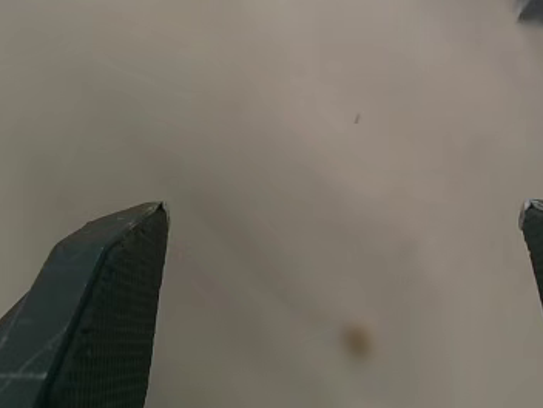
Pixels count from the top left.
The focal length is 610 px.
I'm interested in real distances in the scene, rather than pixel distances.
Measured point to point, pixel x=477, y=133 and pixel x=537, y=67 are 0.040 meters apart.
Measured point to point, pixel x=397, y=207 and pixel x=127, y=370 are 0.117 meters apart.
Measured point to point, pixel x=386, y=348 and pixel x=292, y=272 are 0.031 meters apart.
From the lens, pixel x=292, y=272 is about 0.164 meters away.
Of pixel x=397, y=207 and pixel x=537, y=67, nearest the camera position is pixel x=397, y=207.
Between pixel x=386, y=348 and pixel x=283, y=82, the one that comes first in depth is pixel x=386, y=348.
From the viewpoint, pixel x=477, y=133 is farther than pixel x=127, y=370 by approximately 0.119 meters.
